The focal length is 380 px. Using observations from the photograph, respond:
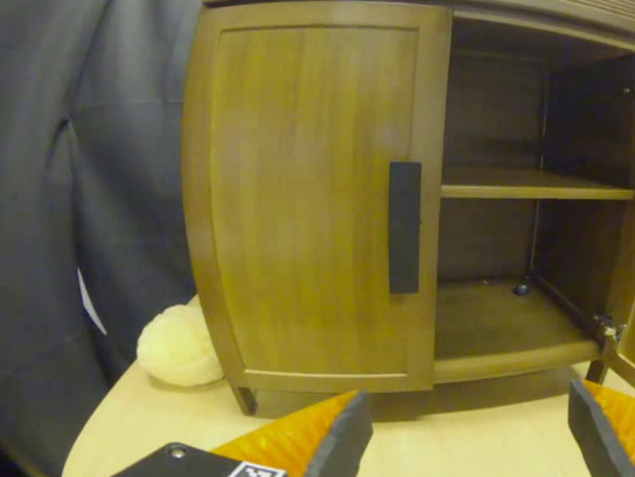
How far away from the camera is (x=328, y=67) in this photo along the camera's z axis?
34.4 cm

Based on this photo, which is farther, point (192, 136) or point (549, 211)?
point (549, 211)

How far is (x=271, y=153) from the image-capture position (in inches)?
15.03

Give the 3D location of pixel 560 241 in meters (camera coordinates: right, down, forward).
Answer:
(0.446, 0.014, 0.585)

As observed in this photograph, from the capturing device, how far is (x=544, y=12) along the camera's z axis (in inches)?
11.24

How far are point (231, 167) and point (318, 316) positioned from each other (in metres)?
0.21

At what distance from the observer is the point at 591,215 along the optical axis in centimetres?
46.5

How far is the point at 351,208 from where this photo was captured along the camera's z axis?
39.0 cm

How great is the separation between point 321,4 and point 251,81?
116mm

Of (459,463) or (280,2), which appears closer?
(280,2)

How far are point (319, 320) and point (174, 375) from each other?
0.34 m

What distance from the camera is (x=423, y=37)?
32.0 centimetres

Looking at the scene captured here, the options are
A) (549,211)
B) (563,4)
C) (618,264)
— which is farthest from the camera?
(549,211)

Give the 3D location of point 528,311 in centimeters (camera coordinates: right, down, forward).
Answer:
(38.2, 16.6, 60.6)

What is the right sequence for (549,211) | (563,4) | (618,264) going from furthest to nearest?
(549,211)
(618,264)
(563,4)

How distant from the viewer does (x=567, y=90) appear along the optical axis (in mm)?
493

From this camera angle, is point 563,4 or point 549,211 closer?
point 563,4

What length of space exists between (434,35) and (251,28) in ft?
0.65

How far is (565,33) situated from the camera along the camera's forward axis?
29.3 cm

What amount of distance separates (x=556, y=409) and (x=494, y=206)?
49.0 cm

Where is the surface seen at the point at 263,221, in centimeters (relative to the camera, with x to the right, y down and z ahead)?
(-6.0, -1.9, 40.7)

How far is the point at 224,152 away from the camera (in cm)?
38.7

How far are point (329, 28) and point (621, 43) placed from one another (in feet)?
1.15
